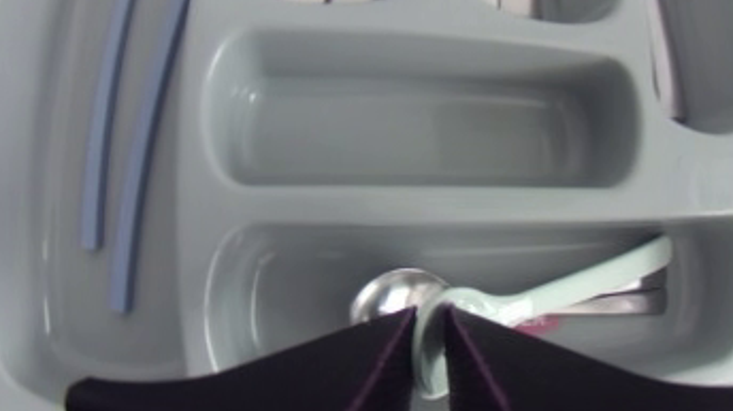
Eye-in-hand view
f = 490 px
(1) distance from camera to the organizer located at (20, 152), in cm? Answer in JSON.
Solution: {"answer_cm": 13.6}
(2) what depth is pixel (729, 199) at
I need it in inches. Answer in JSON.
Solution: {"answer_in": 5.3}
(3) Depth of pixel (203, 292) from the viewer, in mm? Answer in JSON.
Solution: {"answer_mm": 121}
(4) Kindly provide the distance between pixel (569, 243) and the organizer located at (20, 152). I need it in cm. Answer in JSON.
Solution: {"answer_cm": 19.9}
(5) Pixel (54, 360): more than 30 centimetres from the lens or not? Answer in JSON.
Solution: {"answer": false}
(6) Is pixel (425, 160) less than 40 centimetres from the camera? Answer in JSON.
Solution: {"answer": true}
